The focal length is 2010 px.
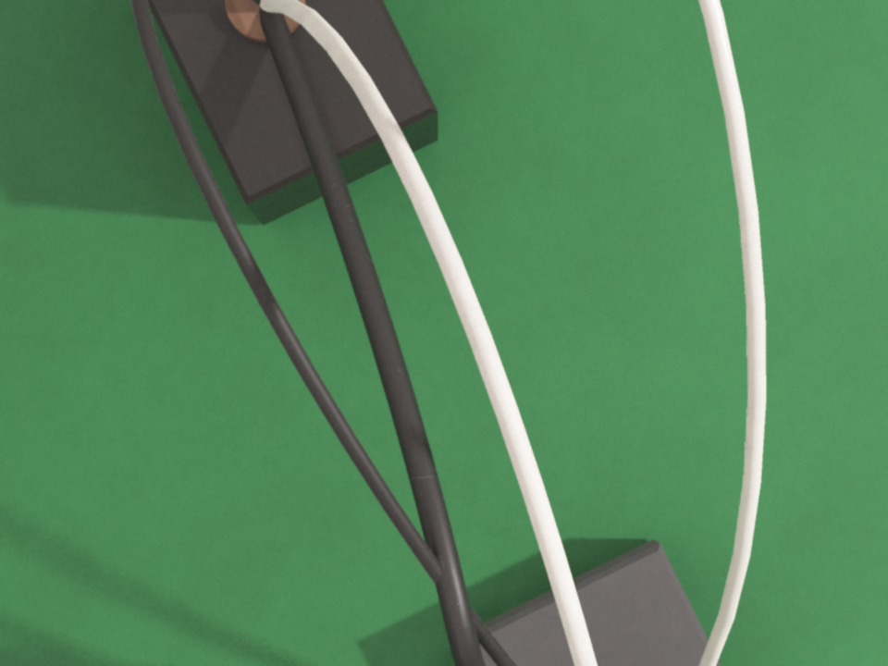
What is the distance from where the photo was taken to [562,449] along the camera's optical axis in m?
0.75

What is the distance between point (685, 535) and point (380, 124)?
269 mm

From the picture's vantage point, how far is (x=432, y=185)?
75.6 centimetres

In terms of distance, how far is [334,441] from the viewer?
751 millimetres

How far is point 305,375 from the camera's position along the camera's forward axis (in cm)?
56.0

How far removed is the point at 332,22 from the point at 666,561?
8.86 inches

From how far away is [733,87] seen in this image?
480 millimetres

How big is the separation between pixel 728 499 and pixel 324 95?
0.706ft

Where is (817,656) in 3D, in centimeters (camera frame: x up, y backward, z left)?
(-12.0, -74.7, -13.9)

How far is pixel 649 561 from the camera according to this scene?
0.72 m

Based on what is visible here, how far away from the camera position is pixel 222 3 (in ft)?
2.25

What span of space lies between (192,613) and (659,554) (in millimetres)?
175

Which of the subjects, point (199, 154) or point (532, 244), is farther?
point (532, 244)

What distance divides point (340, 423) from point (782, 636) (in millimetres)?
254

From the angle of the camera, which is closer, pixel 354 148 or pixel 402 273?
pixel 354 148

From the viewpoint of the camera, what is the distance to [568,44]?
759 millimetres

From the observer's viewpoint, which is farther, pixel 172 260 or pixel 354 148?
pixel 172 260

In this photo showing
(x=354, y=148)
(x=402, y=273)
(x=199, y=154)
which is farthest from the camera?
(x=402, y=273)

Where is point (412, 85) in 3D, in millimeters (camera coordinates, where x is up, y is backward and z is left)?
(85, -686, 11)

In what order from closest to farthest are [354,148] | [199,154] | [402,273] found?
[199,154]
[354,148]
[402,273]

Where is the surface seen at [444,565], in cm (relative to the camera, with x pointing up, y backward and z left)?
(-6.9, -59.2, 0.0)

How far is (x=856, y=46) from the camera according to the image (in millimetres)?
759

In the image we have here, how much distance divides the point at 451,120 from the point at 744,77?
11.2cm
